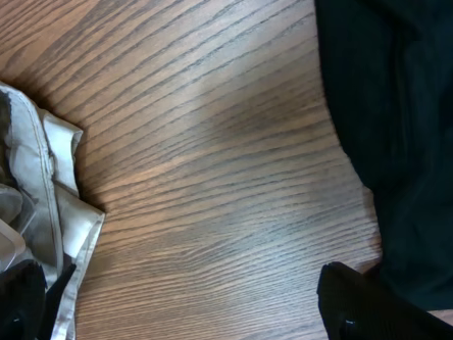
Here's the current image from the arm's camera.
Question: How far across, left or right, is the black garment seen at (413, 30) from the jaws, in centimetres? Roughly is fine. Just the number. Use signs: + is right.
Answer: 11

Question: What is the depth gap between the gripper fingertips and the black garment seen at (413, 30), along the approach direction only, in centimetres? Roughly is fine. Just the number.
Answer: 10

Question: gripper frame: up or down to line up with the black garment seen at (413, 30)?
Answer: up

